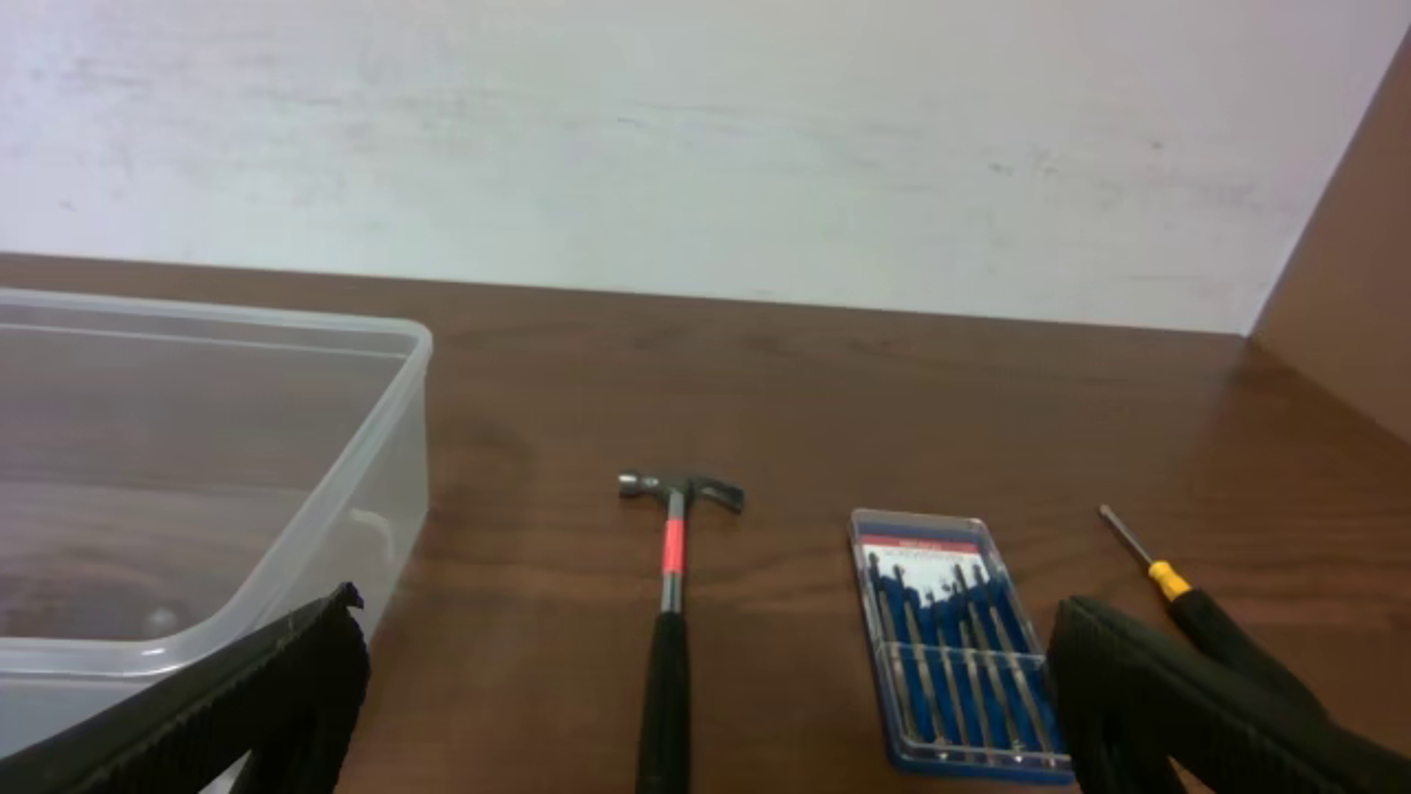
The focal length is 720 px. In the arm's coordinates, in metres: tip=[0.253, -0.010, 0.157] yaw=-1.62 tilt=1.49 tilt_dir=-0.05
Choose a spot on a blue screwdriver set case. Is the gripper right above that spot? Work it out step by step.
Blue screwdriver set case: pixel (953, 642)
Going straight down, the gripper lands: below the picture
Offset right in the picture ≈ 0.120 m
Offset up in the picture ≈ 0.155 m
Picture right, in the arm's axes = (cos(yaw), sin(yaw)) = (cos(-1.62), sin(-1.62)) = (-0.049, -0.999)
Picture up, in the arm's axes = (-sin(yaw), cos(yaw)) = (0.999, -0.049)
Move = offset right * picture right + offset up * picture up = 0.120 * (-0.049, -0.999) + 0.155 * (0.999, -0.049) = (0.149, -0.127) m
New position = tip + move = (0.253, -0.010) + (0.149, -0.127) = (0.402, -0.137) m
Distance to move = sqrt(0.149^2 + (-0.127)^2) = 0.196 m
Lined up (within 0.02 m)? 0.196 >= 0.02, so no
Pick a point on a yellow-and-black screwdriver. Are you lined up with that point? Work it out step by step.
Yellow-and-black screwdriver: pixel (1218, 636)
Going straight down, the gripper lands: below the picture
Offset right in the picture ≈ 0.241 m
Offset up in the picture ≈ 0.162 m
Picture right, in the arm's axes = (cos(yaw), sin(yaw)) = (cos(-1.62), sin(-1.62)) = (-0.049, -0.999)
Picture up, in the arm's axes = (-sin(yaw), cos(yaw)) = (0.999, -0.049)
Move = offset right * picture right + offset up * picture up = 0.241 * (-0.049, -0.999) + 0.162 * (0.999, -0.049) = (0.150, -0.249) m
New position = tip + move = (0.253, -0.010) + (0.150, -0.249) = (0.403, -0.259) m
Distance to move = sqrt(0.150^2 + (-0.249)^2) = 0.291 m
Lined up (within 0.02 m)? 0.291 >= 0.02, so no
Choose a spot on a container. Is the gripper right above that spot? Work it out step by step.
Container: pixel (212, 426)
Going straight down, the gripper lands: below the picture
Offset right in the picture ≈ -0.225 m
Offset up in the picture ≈ 0.216 m
Picture right, in the arm's axes = (cos(yaw), sin(yaw)) = (cos(-1.62), sin(-1.62)) = (-0.049, -0.999)
Picture up, in the arm's axes = (-sin(yaw), cos(yaw)) = (0.999, -0.049)
Move = offset right * picture right + offset up * picture up = -0.225 * (-0.049, -0.999) + 0.216 * (0.999, -0.049) = (0.227, 0.214) m
New position = tip + move = (0.253, -0.010) + (0.227, 0.214) = (0.480, 0.204) m
Distance to move = sqrt(0.227^2 + 0.214^2) = 0.312 m
Lined up (within 0.02 m)? 0.312 >= 0.02, so no
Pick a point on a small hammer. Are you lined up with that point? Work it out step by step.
Small hammer: pixel (664, 746)
Going straight down, the gripper lands: below the picture
Offset right in the picture ≈ -0.004 m
Offset up in the picture ≈ 0.099 m
Picture right, in the arm's axes = (cos(yaw), sin(yaw)) = (cos(-1.62), sin(-1.62)) = (-0.049, -0.999)
Picture up, in the arm's axes = (-sin(yaw), cos(yaw)) = (0.999, -0.049)
Move = offset right * picture right + offset up * picture up = -0.004 * (-0.049, -0.999) + 0.099 * (0.999, -0.049) = (0.099, -0.001) m
New position = tip + move = (0.253, -0.010) + (0.099, -0.001) = (0.352, -0.011) m
Distance to move = sqrt(0.099^2 + (-0.001)^2) = 0.099 m
Lined up (within 0.02 m)? 0.099 >= 0.02, so no
